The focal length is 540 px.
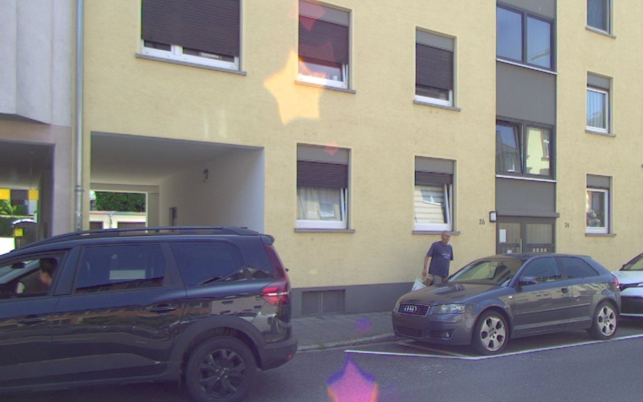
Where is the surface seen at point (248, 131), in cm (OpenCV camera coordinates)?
(-133, -123, 1016)

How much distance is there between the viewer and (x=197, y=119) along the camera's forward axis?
9.73 m

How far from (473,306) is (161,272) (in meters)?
4.38

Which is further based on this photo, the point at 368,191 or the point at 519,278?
the point at 368,191

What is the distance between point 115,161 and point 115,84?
20.2 ft

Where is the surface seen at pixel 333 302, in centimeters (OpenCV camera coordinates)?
(25, 200, 1103)

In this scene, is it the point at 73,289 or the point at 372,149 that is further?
the point at 372,149

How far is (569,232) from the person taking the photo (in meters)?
14.6

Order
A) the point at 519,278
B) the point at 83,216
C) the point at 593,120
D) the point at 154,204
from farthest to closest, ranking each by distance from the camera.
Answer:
the point at 154,204
the point at 593,120
the point at 83,216
the point at 519,278

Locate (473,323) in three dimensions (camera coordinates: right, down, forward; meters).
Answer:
(2.12, 1.63, 7.40)

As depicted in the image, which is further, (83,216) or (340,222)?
(340,222)

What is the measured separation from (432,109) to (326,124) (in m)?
2.87

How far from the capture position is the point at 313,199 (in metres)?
11.1

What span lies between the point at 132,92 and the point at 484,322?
21.6 ft

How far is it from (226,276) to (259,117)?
18.1ft

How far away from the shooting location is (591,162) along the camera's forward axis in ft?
49.6

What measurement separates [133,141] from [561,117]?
10.8m

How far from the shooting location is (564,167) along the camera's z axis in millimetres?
14517

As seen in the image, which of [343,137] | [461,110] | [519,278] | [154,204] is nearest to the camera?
[519,278]

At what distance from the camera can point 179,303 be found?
16.6ft

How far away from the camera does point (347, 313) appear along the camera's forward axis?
34.3ft

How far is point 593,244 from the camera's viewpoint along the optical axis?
49.4 ft

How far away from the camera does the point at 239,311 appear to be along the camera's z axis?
5.07 metres
